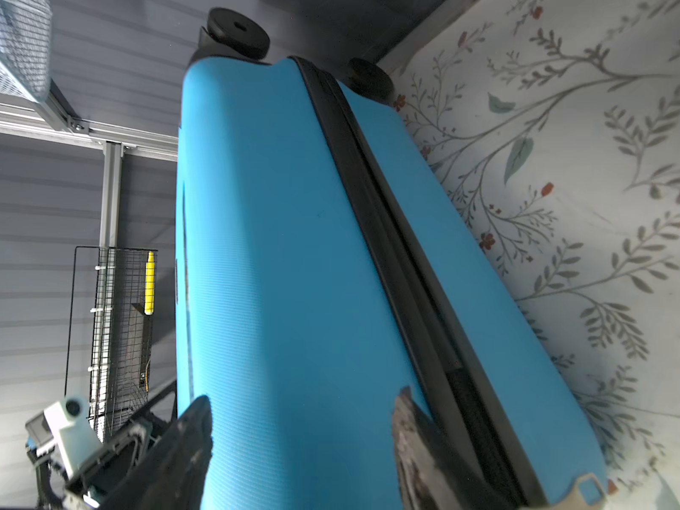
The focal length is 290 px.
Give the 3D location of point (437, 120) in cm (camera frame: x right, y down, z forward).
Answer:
(9.1, -12.2, 28.8)

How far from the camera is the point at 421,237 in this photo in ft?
0.636

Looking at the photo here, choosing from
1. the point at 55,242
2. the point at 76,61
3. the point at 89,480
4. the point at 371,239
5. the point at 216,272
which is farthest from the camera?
the point at 55,242

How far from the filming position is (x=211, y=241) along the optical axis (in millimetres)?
140

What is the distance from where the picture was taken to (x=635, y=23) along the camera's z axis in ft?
0.579

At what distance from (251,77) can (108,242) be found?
620 millimetres

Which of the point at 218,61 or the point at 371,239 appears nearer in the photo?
the point at 371,239

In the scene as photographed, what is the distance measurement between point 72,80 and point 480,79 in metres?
0.599

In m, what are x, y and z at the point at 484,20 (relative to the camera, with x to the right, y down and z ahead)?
(0.117, -0.182, 0.249)

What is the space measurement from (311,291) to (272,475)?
0.228 feet

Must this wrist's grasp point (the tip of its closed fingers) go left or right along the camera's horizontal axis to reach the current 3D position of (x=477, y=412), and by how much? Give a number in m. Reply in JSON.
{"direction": "right", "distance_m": 0.074}

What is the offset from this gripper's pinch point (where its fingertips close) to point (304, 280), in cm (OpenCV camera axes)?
(-0.5, -3.7, 4.6)

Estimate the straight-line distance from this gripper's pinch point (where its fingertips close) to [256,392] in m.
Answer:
0.028

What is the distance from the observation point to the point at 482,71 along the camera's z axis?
25.0cm

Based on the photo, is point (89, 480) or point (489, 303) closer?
point (489, 303)

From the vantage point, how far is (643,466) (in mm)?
171

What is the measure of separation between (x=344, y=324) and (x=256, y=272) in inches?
1.89

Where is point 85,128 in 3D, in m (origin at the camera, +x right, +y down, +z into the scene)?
(-0.560, -0.260, 0.554)

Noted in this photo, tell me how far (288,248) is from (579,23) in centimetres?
22.6

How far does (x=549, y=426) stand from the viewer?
16.2cm

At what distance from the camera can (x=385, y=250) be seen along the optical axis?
165 millimetres

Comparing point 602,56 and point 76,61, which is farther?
point 76,61

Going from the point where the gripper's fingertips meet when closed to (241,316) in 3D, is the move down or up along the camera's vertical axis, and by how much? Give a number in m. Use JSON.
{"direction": "up", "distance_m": 0.023}

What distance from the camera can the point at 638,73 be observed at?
0.576ft

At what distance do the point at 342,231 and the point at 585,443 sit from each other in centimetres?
16.4

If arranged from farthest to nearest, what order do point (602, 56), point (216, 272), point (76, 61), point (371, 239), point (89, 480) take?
point (76, 61) → point (89, 480) → point (602, 56) → point (371, 239) → point (216, 272)

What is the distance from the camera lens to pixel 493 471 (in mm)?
130
